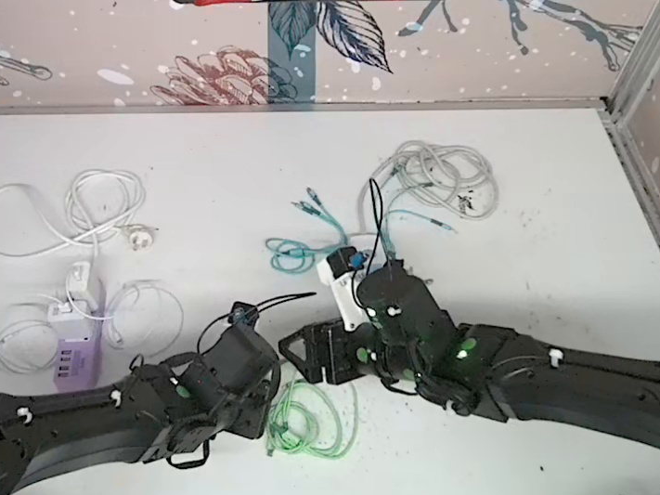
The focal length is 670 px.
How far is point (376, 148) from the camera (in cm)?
119.8
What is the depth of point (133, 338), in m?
0.947
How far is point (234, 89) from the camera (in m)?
1.275
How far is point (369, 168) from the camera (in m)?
1.150
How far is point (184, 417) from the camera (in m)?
0.617
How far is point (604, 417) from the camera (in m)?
0.530
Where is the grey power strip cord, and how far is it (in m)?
(458, 179), 1.132 m
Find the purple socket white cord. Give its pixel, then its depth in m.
(104, 205), 1.103 m
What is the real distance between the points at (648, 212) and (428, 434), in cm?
56.7
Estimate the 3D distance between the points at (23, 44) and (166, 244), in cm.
46.0
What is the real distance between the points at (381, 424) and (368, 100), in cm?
62.2
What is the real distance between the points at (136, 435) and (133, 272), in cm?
45.6
